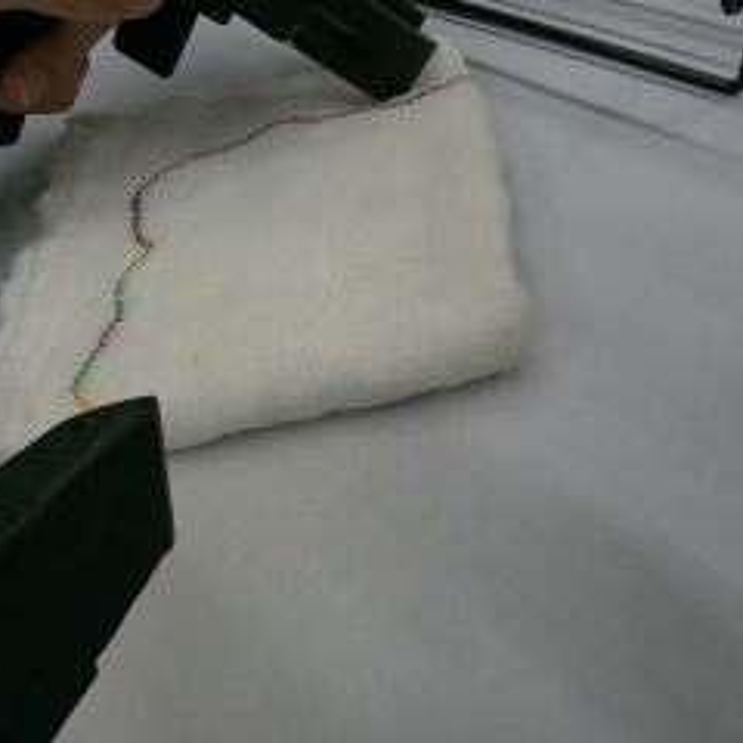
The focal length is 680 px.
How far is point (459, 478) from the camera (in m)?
0.151
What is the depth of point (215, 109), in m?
0.225
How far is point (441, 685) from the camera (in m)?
0.128
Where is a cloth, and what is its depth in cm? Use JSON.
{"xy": [261, 277], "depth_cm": 17.2}
